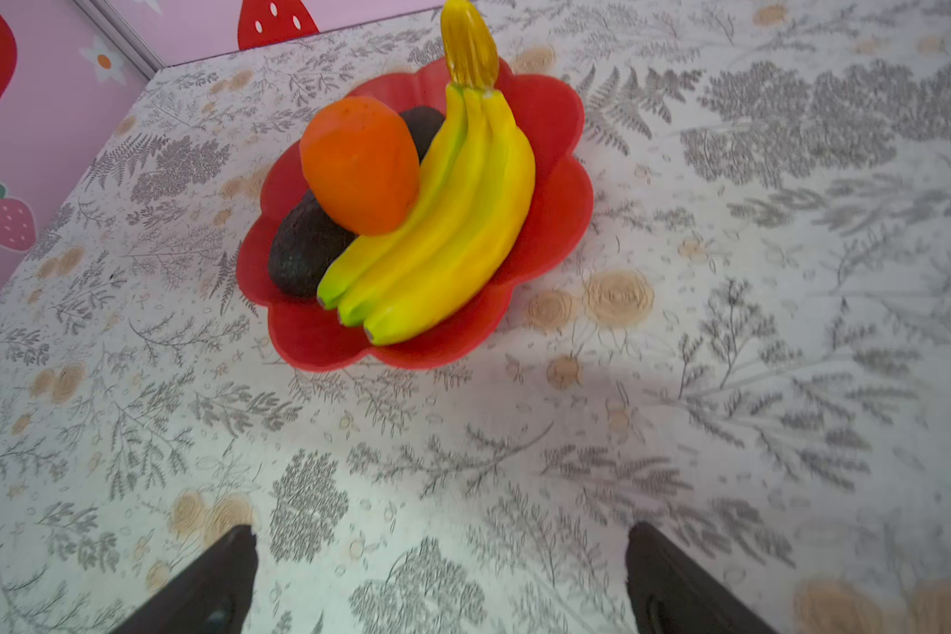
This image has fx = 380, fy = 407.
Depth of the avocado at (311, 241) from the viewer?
10.2 inches
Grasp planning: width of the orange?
2.6 inches
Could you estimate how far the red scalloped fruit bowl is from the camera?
9.3 inches
